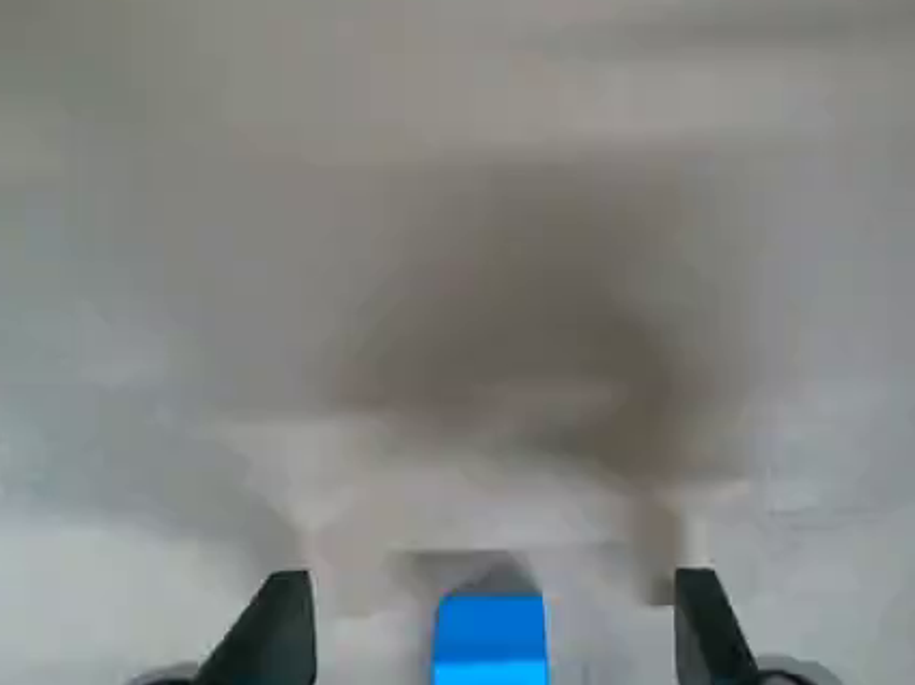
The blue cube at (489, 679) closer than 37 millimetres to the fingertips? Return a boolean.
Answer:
True
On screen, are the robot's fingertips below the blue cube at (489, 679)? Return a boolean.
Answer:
False
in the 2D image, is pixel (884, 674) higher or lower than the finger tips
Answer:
Lower
